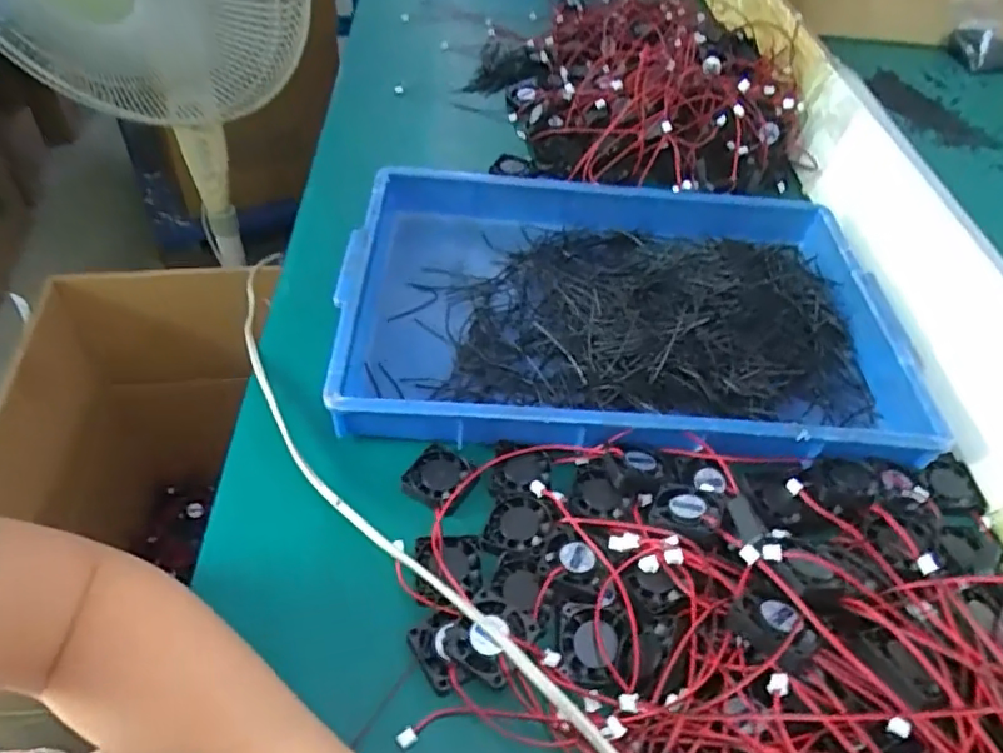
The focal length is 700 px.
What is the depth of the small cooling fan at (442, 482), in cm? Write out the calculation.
Opposite edges: (415, 460), (464, 498)
Real size ≈ 4.1 cm
Apparent size = √((464 - 415)² + (498 - 460)²) = 62 px
Depth = focal length · real size / apparent size = 700 · 4.1 / 62 = 46.3 cm
